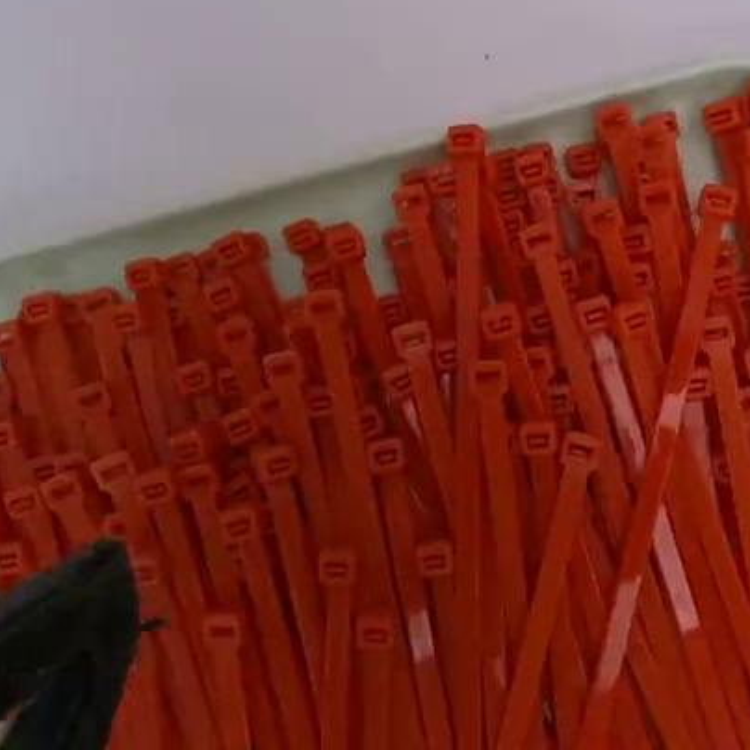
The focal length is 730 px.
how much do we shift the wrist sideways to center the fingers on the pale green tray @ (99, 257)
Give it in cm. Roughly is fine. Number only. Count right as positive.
-11

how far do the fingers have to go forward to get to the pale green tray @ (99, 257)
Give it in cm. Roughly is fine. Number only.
11

